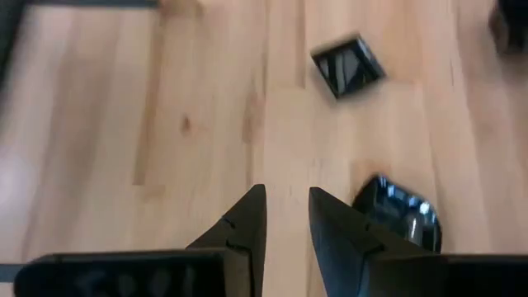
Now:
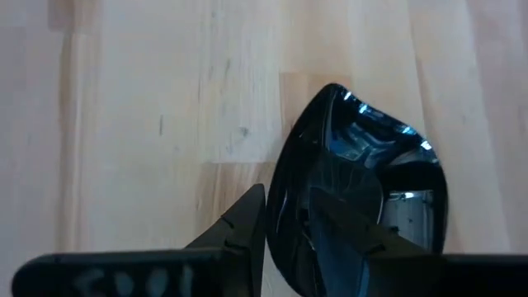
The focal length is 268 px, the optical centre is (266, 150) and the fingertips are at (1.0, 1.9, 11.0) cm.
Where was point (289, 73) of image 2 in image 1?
[355, 162]
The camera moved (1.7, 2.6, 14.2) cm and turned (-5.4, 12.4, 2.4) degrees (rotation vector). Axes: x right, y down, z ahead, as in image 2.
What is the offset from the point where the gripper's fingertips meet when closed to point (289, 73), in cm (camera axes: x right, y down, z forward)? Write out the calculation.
Same point in image 1: (355, 162)
Lens distortion: small
With the camera's turn undone = (355, 162) rotated by (5.4, -12.4, -2.4) degrees = (294, 134)
Disparity in y = 134 - 73 = 61 px
Pixels from centre = 134 - 150 = -16 px
Depth = (focal length · move down - pixels from centre · move ahead) / disparity = (268 · 2.6 - (-16) · 14.2) / 61 = (696.8 - (-227.2)) / 61 = 924 / 61 = 15.1 cm
Right of the camera = (x - centre x) · depth / focal length = (289 - 266) · 15.1 / 268 = 1.3 cm
Down from the camera = (y - centre y) · depth / focal length = (73 - 150) · 15.1 / 268 = -4.3 cm
From the fingertips = (right, down, depth) - fingertips = (1.3, -4.3, 15.1) - (1.0, 1.9, 11.0) = (0.3, -6.2, 4.1) cm
Would the fingertips close on that exact spot? no
